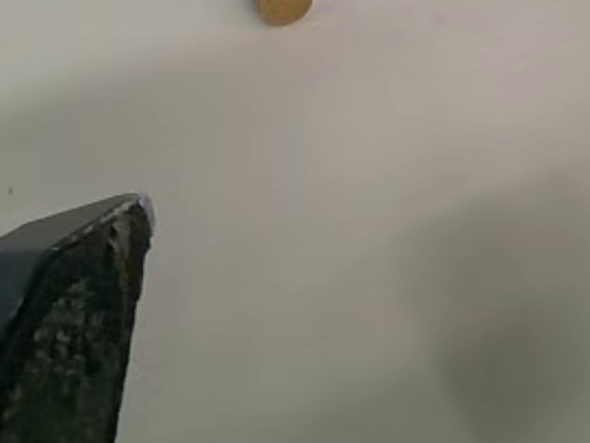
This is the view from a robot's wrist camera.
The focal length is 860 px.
how far the spot at [374, 239] from the spot at [486, 359]
(in cm) Just the number.

2.9

how far the spot at [554, 120] from the spot at [233, 94]
(in cm) Just the number.

6.5

how far the spot at [404, 298] from the spot at [565, 296]
(in cm) Just the number.

2.8

Find the depth of the spot at [374, 239]. (in cm) Just the number.

15.5

distance from camera to the spot at [233, 94]? (in cm) Just the number.

17.3

The spot at [565, 296] is how far from the camera? (in cm) Just the number.

14.9

From where this photo was taken, how far away is the spot at [554, 120]? (in cm) Just the number.

16.9

whether the spot at [382, 61] is farther from the viewer than the spot at [404, 298]
Answer yes or no.

Yes.

